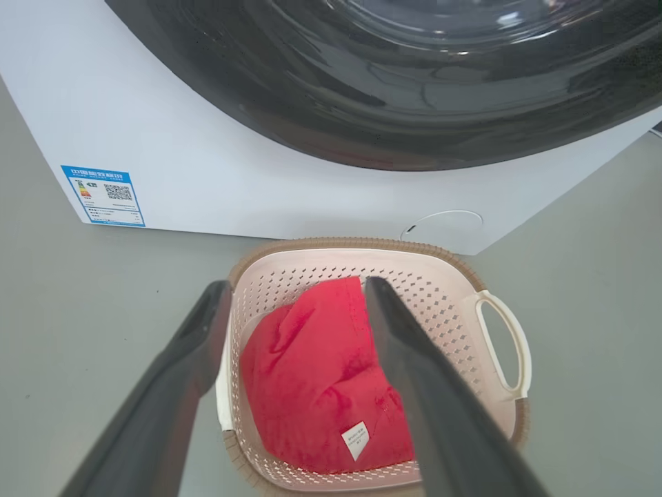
From where this photo was taken, how far away is the point at (567, 50)? Round it. Write numbers in words.
Twenty-three centimetres.

From where this photo was taken, how far away is the point at (602, 246)? Round it. Write numbers in words.
Seventy-two centimetres.

From where this photo was taken, how far away is the point at (349, 18)? Round it. Write numbers in words.
Twenty-two centimetres.

From where this photo was taken, how far away is the point at (269, 391)? Round it. Write numbers in words.
Thirty-four centimetres.

From where this photo was taken, how far away is the point at (265, 172)? Round it. Write numbers in words.
Thirty-five centimetres.

From where this photo was taken, how far away is the point at (125, 201)? Round it. Write numbers in words.
Thirty-seven centimetres.

Could you estimate how far the point at (576, 415) is from the camera? Round it. Write numbers in words.
Fifty centimetres.

